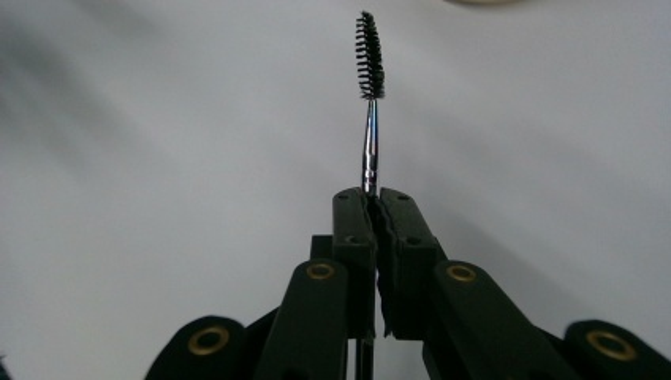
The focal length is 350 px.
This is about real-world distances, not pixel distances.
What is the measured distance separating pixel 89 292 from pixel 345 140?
0.518 ft

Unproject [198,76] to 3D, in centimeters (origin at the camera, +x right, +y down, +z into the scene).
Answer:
(-8.7, -7.2, 21.8)

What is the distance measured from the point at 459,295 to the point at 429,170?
0.370ft

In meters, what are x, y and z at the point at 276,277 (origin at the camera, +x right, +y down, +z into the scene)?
(-0.028, 0.042, 0.164)

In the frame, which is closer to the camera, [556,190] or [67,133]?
[556,190]

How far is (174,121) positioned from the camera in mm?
209

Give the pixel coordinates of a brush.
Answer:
[369, 119]

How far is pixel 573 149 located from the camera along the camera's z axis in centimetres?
15.9

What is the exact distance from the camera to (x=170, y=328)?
0.17 m

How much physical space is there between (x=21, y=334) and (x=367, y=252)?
21.0 centimetres

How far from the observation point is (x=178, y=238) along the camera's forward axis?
0.18 meters

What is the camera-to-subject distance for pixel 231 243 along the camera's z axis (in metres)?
0.17

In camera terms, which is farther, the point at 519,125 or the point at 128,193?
the point at 128,193

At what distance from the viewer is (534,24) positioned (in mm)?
186

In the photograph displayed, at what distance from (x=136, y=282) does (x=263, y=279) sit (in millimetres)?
70

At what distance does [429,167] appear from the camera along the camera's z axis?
16.9cm

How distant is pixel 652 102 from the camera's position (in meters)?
0.16
